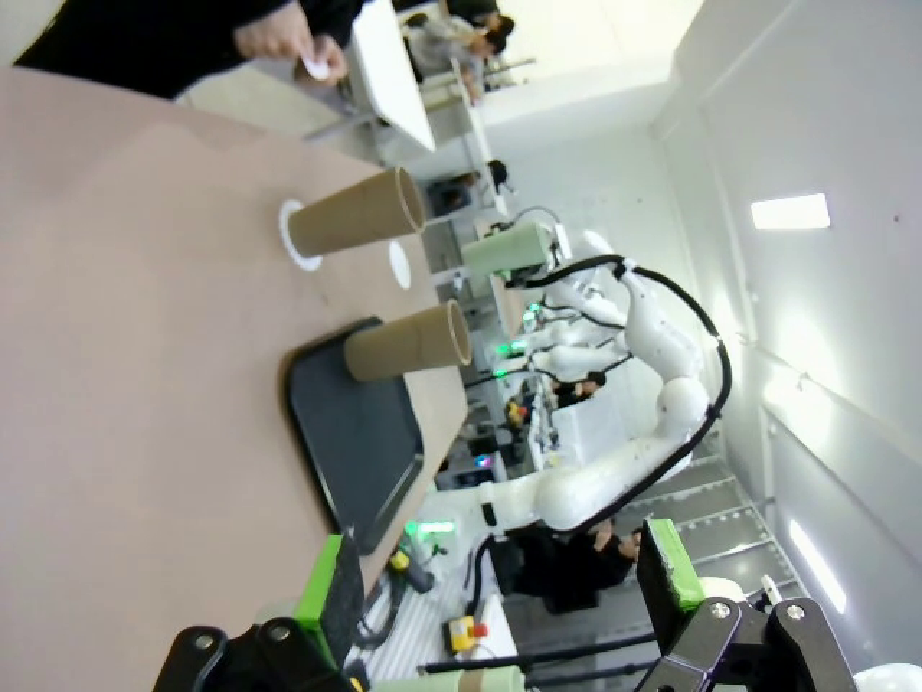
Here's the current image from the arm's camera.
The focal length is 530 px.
For this image, determine the depth of the tall tan cup at <382, 208>. I need it in cm.
59.0
What's the span of the tall tan cup at <382, 208> along its longest direction (cm)?
17.3
